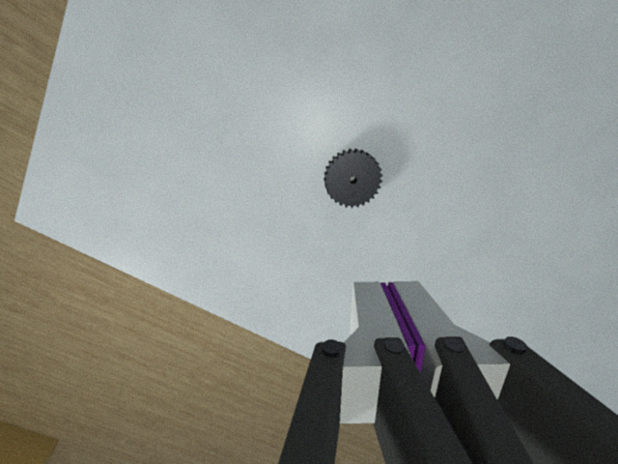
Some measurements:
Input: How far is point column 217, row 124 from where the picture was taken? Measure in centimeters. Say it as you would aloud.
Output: Twenty-six centimetres
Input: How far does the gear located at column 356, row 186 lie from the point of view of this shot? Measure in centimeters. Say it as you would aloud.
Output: Twenty-seven centimetres
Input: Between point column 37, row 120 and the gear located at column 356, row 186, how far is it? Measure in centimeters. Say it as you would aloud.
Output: One hundred forty-five centimetres
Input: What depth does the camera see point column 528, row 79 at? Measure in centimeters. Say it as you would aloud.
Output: Twenty-five centimetres
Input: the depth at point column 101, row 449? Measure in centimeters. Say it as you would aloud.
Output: One hundred ninety-three centimetres
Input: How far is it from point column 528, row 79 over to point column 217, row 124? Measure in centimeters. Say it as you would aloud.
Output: Twenty-seven centimetres
